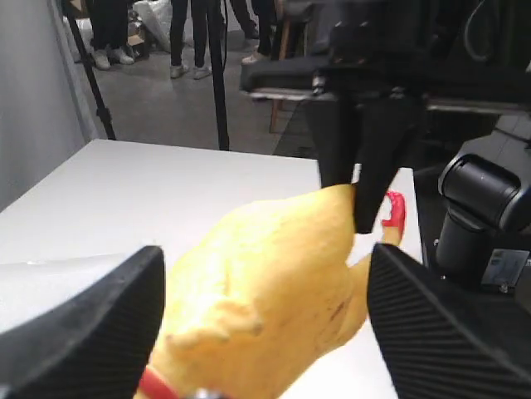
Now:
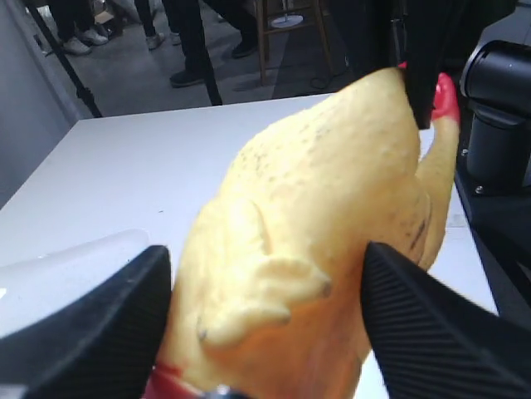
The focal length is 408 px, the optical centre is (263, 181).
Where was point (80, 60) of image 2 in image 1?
[104, 75]
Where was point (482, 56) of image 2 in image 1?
[459, 165]
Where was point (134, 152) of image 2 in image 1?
[140, 179]
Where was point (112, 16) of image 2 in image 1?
[142, 40]
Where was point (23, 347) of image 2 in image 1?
on the gripper
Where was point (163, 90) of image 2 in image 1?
[178, 119]
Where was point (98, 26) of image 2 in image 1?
[128, 47]
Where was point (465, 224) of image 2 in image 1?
hidden
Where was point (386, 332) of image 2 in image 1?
on the gripper
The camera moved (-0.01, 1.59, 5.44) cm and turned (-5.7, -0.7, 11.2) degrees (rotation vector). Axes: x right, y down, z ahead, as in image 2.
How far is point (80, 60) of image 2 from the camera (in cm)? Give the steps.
In image 1: (104, 75)
Lens distortion: small
Without the rotation = (104, 75) rotated by (5.7, 0.7, -11.2) degrees = (83, 65)
Disparity in y = 65 − 60 = 5 px, too small to triangulate
Depth ≈ 327.9 cm
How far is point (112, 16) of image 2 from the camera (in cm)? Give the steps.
In image 1: (142, 40)
Lens distortion: small
Without the rotation = (142, 40) rotated by (5.7, 0.7, -11.2) degrees = (113, 21)
Disparity in y = 21 − 16 = 5 px, too small to triangulate
Depth ≈ 342.8 cm
